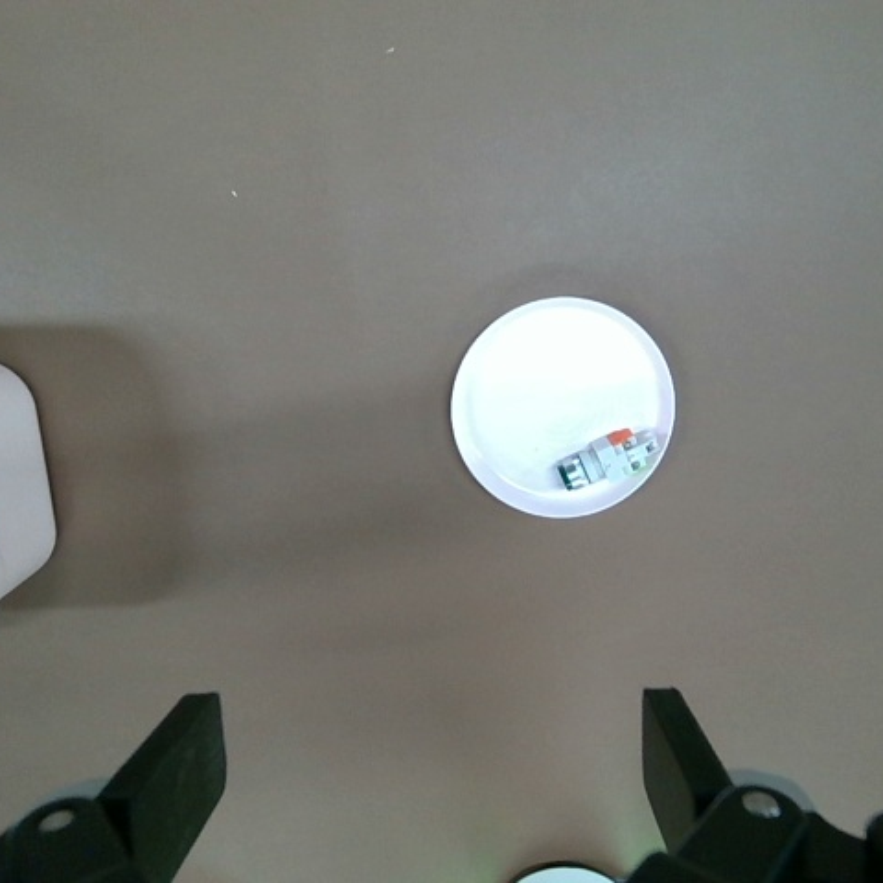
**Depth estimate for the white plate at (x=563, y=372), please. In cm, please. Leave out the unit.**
59.7

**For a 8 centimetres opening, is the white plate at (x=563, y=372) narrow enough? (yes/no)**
no

